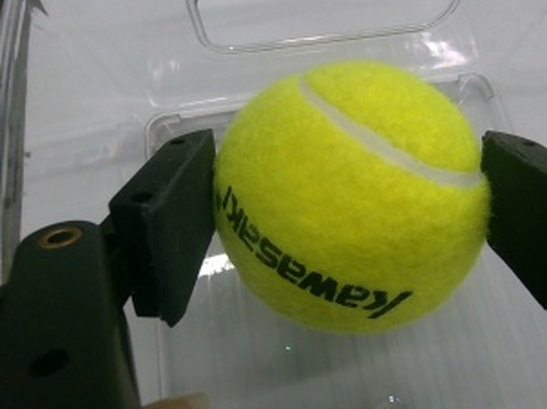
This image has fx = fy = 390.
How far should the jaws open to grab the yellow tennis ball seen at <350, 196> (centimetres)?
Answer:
6.7 centimetres
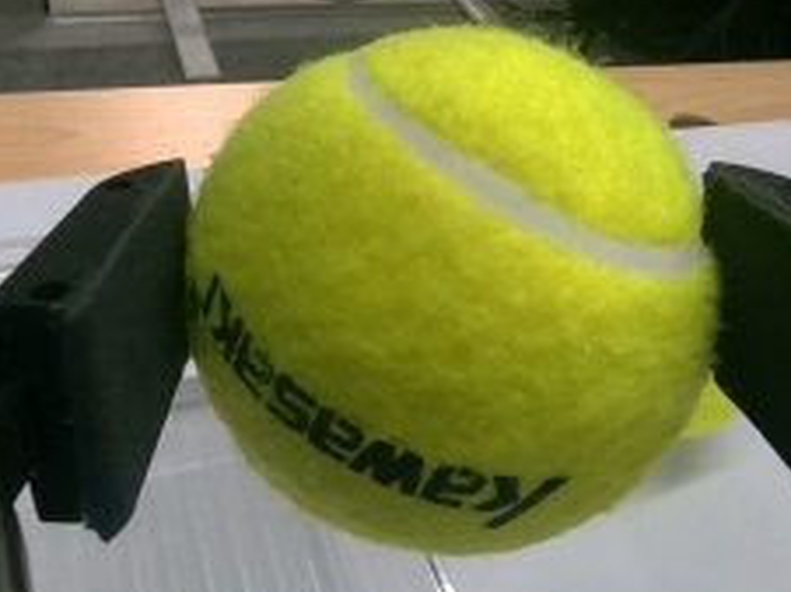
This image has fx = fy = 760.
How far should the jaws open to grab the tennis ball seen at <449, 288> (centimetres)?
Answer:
6.7 centimetres
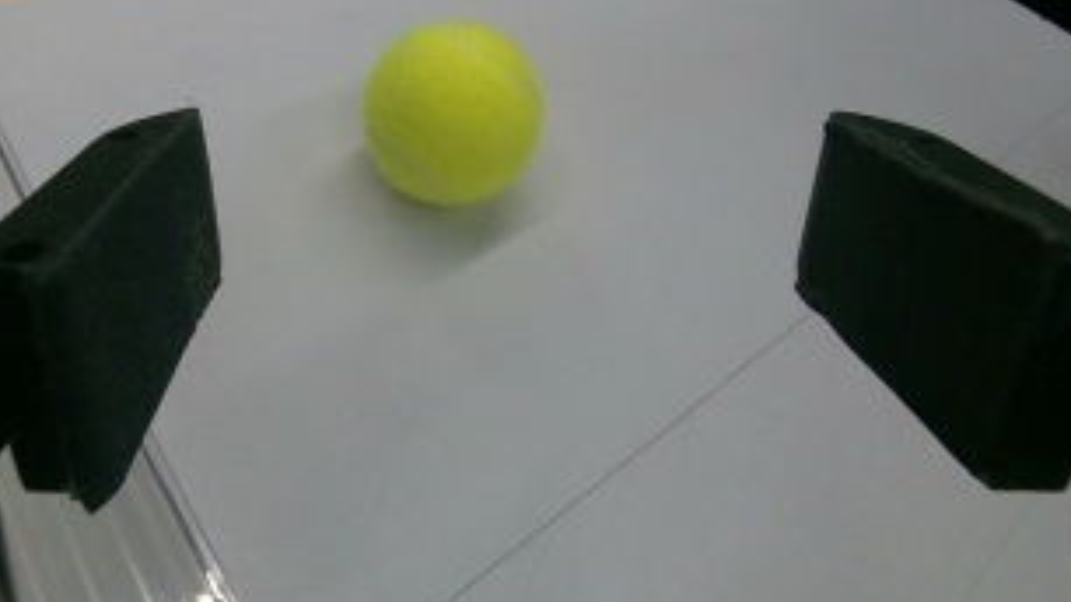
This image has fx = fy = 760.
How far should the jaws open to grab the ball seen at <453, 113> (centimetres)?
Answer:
6.1 centimetres
